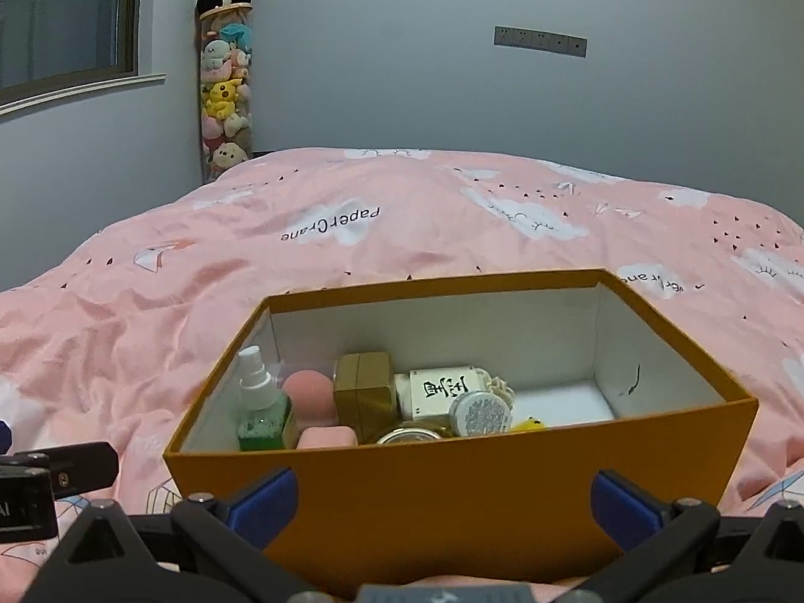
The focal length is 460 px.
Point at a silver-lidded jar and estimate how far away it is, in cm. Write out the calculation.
Position in the image: (481, 415)
Opposite edges: (448, 417), (510, 408)
Size in the image = √((510 - 448)² + (417 - 408)²) = 63 px
Physical size ≈ 4.4 cm
Distance = focal length × physical size / size in the image = 460 × 4.4 / 63 = 32.1 cm
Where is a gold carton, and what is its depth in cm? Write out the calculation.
Position in the image: (366, 392)
Opposite edges: (334, 403), (394, 392)
Size in the image = √((394 - 334)² + (403 - 392)²) = 61 px
Physical size ≈ 4.6 cm
Distance = focal length × physical size / size in the image = 460 × 4.6 / 61 = 34.7 cm
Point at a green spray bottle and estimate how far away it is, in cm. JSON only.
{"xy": [261, 410], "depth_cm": 27.0}
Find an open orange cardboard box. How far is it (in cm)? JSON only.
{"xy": [666, 440], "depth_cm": 19.4}
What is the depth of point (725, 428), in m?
0.20
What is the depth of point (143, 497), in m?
0.27
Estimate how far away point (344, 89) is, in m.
1.87
